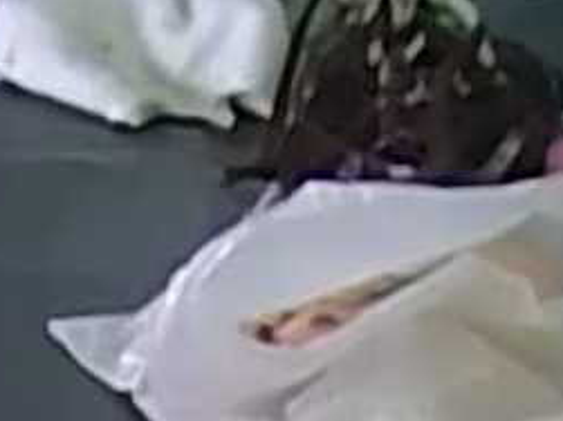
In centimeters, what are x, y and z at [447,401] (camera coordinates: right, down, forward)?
(5.2, 6.0, 53.2)

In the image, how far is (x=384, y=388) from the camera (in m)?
0.54

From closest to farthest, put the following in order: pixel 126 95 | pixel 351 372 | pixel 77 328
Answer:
pixel 351 372
pixel 77 328
pixel 126 95

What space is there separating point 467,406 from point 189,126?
642mm

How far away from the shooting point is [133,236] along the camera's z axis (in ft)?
3.31

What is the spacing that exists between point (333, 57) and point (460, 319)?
1.909ft

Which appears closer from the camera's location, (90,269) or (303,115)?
(90,269)

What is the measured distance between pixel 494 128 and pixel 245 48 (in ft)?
0.64

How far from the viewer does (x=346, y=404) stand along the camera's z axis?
1.790ft

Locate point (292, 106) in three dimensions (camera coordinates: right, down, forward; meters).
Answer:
(0.007, -0.071, 1.158)

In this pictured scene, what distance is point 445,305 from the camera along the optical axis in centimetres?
60.7

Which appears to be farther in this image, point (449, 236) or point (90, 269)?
point (90, 269)

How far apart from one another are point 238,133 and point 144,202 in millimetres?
143

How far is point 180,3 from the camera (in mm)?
1197

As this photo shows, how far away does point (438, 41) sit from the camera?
1.16m

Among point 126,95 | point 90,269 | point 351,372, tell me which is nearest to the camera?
point 351,372

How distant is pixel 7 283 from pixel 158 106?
0.28 meters

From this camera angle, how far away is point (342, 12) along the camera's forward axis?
3.946 feet

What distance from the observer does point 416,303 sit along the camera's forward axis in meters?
0.60

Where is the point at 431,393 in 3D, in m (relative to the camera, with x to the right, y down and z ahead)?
(0.047, 0.058, 0.538)

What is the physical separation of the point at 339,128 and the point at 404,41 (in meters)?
0.07

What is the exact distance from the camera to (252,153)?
1.11 metres

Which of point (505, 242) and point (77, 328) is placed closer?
point (505, 242)
